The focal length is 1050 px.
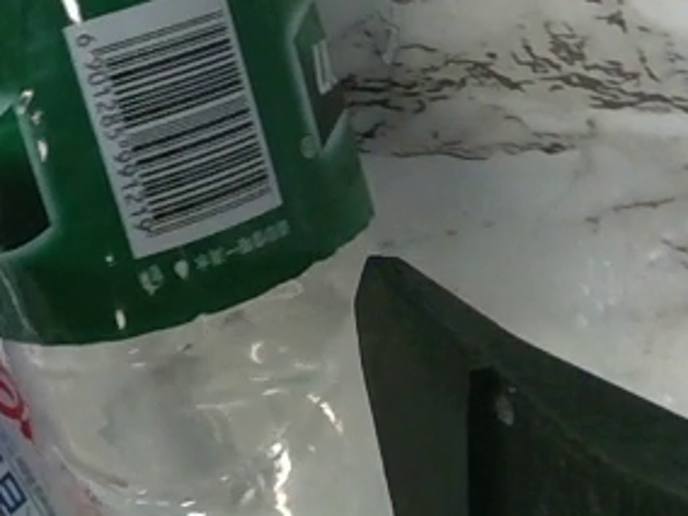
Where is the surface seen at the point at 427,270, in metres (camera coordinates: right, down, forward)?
(0.014, 0.002, 0.196)

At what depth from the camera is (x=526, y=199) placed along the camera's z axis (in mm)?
189

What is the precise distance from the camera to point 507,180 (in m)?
0.189

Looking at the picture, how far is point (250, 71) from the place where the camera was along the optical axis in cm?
13.7

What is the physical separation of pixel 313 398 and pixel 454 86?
6.5 centimetres

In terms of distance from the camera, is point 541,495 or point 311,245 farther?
point 311,245

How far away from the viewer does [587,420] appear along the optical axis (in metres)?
0.093

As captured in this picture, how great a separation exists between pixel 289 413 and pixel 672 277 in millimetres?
73

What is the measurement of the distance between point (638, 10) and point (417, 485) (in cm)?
9.3

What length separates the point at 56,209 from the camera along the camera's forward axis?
0.134 meters

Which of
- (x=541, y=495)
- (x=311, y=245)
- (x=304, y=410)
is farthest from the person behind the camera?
(x=304, y=410)

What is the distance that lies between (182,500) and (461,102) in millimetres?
98

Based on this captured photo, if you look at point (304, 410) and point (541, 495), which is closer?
point (541, 495)

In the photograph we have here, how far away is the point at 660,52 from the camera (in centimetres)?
17.9

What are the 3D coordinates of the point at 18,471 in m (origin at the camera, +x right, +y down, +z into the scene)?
(-0.057, 0.038, 0.182)

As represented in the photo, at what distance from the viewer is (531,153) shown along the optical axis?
187mm

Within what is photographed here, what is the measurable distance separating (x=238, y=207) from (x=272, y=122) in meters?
0.012

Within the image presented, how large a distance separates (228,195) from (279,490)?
0.302 ft

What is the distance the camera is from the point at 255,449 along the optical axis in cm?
21.1

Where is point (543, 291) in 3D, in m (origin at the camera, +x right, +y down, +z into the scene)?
(0.034, 0.005, 0.194)

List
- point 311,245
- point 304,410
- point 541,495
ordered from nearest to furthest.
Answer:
point 541,495 → point 311,245 → point 304,410

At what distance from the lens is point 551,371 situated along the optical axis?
0.106 metres
